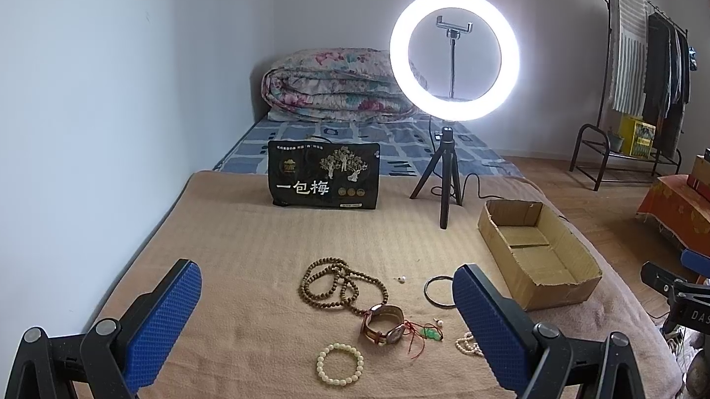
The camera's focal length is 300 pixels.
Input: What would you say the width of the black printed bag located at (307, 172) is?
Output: 14.1 centimetres
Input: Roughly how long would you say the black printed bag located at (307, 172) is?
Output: 23.6 centimetres
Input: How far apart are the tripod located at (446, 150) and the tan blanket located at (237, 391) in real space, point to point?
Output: 56.8 centimetres
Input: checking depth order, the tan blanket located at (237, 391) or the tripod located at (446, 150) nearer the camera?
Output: the tan blanket
